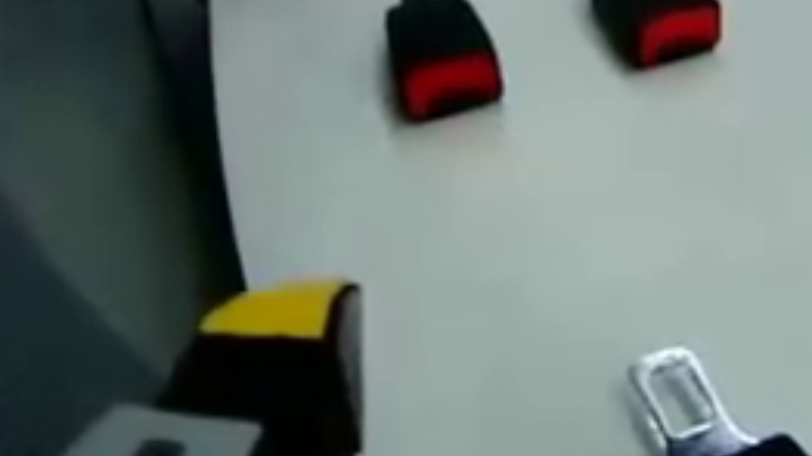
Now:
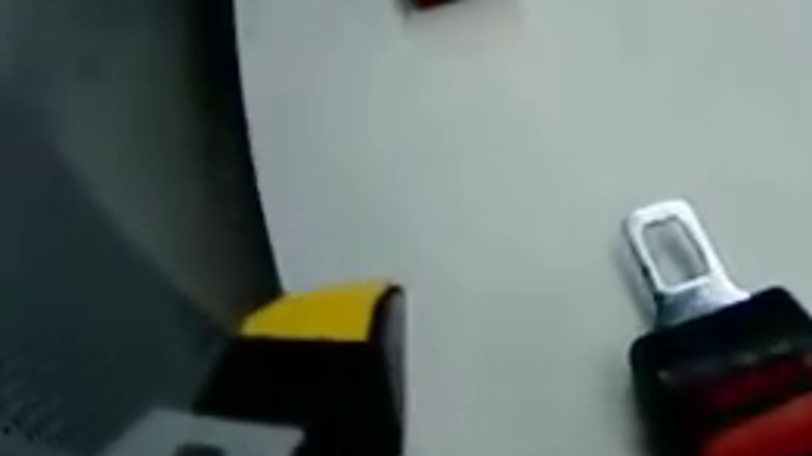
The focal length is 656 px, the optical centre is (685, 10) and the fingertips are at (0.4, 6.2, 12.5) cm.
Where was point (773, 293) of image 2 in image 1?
[779, 439]
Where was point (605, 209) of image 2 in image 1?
[607, 349]
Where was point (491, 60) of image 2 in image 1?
[483, 185]
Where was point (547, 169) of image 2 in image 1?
[547, 306]
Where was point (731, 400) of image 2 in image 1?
out of view
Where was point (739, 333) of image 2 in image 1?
out of view
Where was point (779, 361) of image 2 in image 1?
out of view
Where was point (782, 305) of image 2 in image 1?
[788, 451]
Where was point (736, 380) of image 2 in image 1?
out of view
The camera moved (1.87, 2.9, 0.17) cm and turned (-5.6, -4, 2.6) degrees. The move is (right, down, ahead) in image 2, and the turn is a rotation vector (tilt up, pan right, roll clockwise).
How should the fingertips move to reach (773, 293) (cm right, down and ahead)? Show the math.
Same point in image 1: (779, 439)
Lens distortion: too large to triangulate
Depth ≈ 16.0 cm
Right of the camera ≈ 2.3 cm
Down from the camera ≈ 7.4 cm
From the fingertips = (right, down, depth) - fingertips = (2.3, 7.4, 16.0) - (0.4, 6.2, 12.5) = (1.9, 1.2, 3.5) cm
Between the fingers? no
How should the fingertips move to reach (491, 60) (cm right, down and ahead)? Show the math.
Same point in image 1: (483, 185)
Lens distortion: too large to triangulate
Depth ≈ 25.9 cm
Right of the camera ≈ -7.9 cm
Down from the camera ≈ 2.1 cm
From the fingertips = (right, down, depth) - fingertips = (-7.9, 2.1, 25.9) - (0.4, 6.2, 12.5) = (-8.3, -4.1, 13.4) cm
Between the fingers? no
